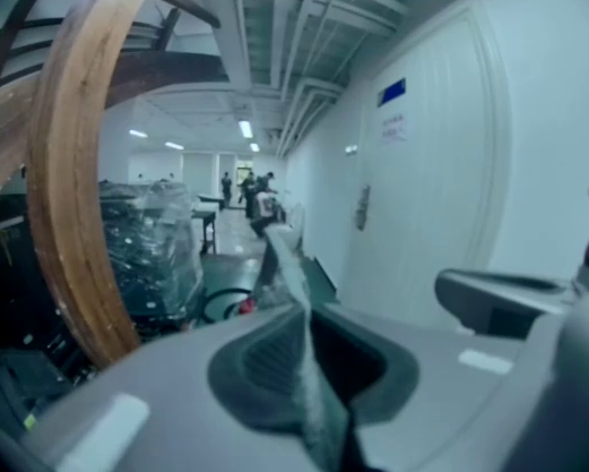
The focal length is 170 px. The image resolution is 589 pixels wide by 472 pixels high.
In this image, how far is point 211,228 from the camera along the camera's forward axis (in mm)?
2730

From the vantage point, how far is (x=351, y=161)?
141.9cm

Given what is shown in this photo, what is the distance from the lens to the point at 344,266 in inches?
60.53

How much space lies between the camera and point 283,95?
1802mm

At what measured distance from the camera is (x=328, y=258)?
196.7 cm

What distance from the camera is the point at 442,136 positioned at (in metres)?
0.52

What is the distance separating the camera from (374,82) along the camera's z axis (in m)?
0.92

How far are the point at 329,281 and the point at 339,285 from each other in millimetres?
310

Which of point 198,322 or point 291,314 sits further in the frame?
point 198,322

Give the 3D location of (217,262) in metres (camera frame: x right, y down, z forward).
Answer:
(-1.054, 0.366, 2.246)

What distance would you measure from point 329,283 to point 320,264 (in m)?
0.40

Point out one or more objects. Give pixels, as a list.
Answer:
- bag (284, 265)

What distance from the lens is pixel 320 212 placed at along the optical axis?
2329 millimetres

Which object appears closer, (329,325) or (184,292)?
(329,325)

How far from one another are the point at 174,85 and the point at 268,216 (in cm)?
294.6

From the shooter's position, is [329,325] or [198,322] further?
[198,322]

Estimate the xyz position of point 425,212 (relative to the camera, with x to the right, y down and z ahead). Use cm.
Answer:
(62.6, -10.4, 67.8)

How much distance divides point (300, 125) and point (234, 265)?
2.80 metres
